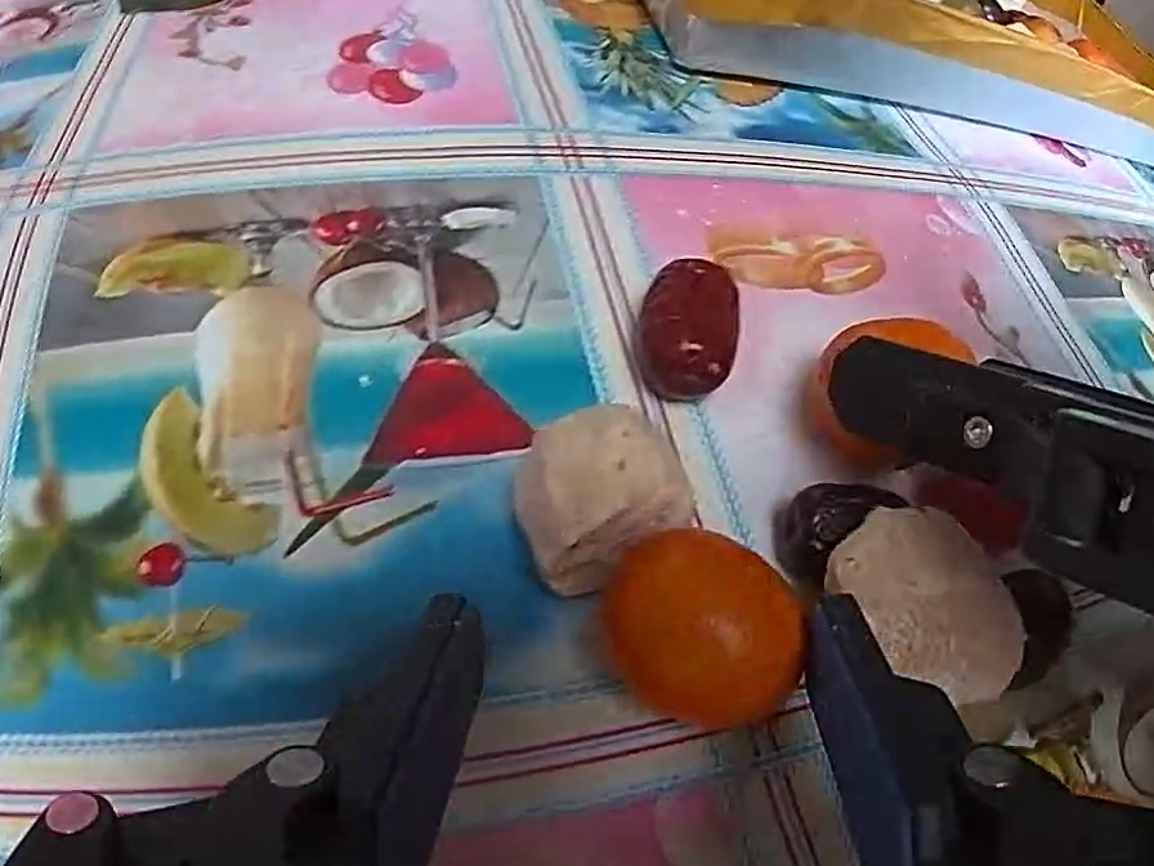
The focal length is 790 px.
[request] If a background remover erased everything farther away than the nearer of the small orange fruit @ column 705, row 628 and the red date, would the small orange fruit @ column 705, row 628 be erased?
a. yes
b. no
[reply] b. no
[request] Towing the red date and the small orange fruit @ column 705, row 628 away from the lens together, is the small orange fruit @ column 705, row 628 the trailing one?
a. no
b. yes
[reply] b. yes
